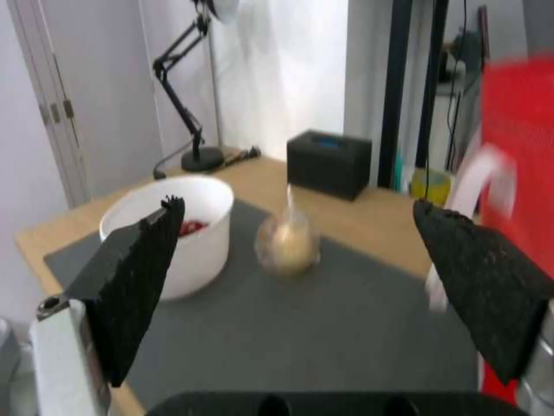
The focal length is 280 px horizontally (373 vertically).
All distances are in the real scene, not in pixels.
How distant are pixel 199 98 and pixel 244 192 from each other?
46.2 cm

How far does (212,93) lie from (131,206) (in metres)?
0.595

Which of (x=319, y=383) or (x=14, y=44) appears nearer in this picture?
(x=319, y=383)

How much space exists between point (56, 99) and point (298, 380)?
1.040 metres

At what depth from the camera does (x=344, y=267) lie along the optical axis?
53.1 centimetres

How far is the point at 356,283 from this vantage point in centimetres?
50.0

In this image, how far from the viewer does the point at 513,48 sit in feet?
6.989

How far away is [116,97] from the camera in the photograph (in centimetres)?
110.0

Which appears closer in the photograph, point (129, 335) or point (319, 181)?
point (129, 335)

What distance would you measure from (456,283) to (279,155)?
911 millimetres

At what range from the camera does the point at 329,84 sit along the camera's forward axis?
79.9 cm

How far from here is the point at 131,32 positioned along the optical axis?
3.702 feet

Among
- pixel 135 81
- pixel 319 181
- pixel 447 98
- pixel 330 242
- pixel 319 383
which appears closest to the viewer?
pixel 319 383

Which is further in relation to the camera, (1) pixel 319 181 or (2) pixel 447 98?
(2) pixel 447 98

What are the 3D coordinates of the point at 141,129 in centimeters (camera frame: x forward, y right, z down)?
(121.6, -59.3, -25.9)

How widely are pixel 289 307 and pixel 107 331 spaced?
408 mm

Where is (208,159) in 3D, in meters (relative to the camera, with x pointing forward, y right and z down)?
(0.952, -0.234, -0.127)

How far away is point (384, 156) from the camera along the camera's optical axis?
89.1 cm

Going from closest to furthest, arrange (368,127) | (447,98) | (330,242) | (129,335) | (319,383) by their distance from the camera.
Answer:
(129,335), (319,383), (330,242), (368,127), (447,98)

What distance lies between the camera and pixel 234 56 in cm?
98.6

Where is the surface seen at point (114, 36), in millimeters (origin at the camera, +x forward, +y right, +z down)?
(1070, -630, -501)

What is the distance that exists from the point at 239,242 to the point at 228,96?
23.25 inches

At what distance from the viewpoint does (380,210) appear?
0.688m
